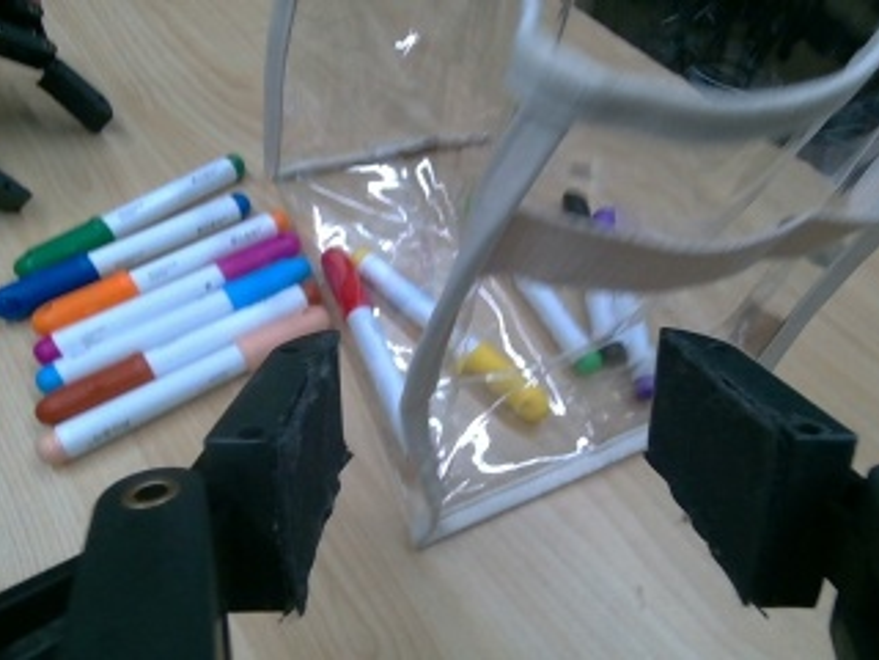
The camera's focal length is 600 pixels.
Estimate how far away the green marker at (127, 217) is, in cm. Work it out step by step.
Physical size ≈ 13.2 cm
Edges: (15, 271), (243, 163)
Size in pixels = √((243 − 15)² + (271 − 163)²) = 252 px
Depth = focal length × physical size / size in pixels = 600 × 13.2 / 252 = 31.4 cm
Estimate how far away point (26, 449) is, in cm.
25.1
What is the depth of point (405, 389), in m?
0.18
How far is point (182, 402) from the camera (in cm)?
26.9
